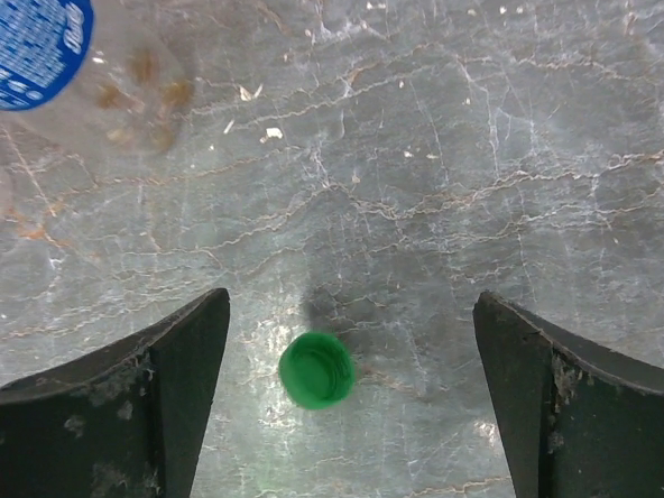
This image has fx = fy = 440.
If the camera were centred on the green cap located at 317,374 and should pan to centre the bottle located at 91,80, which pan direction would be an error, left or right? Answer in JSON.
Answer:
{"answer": "right"}
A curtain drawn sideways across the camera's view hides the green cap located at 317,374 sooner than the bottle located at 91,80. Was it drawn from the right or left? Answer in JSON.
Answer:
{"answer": "right"}
